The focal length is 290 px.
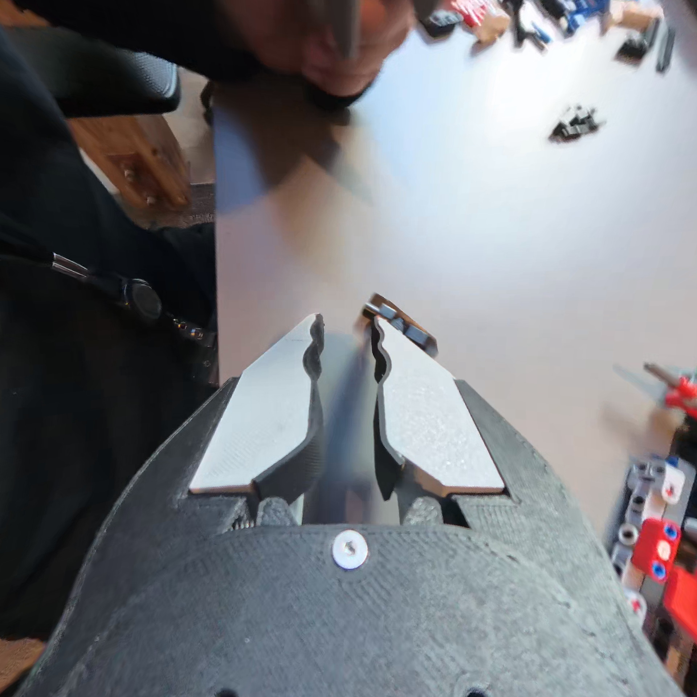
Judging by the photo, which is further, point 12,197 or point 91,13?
point 91,13

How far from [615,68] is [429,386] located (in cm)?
31.2

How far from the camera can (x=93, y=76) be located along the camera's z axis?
252 mm

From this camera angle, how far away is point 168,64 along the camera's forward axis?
0.866 feet

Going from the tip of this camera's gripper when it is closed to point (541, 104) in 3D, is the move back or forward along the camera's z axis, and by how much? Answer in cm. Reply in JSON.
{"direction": "forward", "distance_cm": 5.5}

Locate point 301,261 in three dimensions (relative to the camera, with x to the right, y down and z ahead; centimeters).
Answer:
(-2.7, -5.0, 16.9)

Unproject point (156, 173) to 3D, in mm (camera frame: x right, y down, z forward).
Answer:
(-567, -516, 864)

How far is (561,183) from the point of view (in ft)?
0.624

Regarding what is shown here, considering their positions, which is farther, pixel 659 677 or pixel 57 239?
pixel 57 239

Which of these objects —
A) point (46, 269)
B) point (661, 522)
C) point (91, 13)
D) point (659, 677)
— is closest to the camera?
point (659, 677)

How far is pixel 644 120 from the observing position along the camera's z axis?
0.207 m

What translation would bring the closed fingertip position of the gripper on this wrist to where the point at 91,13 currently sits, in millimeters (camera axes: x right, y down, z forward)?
(-159, -194, 29)

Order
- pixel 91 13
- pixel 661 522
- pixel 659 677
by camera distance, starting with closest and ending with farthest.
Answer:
pixel 659 677, pixel 661 522, pixel 91 13

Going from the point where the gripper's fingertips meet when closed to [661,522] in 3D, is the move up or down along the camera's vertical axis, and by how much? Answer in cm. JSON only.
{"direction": "down", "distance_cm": 8.6}

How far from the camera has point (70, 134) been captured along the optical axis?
0.182 metres

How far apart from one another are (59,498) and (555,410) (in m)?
0.251

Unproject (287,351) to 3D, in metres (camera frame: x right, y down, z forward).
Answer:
(-0.022, 0.001, 0.107)

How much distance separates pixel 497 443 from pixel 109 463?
0.191 meters

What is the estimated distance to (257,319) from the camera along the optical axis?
0.522ft

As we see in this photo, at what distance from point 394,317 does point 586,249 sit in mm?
128

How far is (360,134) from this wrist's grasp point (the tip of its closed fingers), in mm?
136

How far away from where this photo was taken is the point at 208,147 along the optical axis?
1.079 metres

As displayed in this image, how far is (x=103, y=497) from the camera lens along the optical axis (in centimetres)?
15.9

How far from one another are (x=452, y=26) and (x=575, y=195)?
162 mm

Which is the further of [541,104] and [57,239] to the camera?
[541,104]

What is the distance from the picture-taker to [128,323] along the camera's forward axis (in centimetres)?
16.8

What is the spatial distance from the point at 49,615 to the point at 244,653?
0.237m
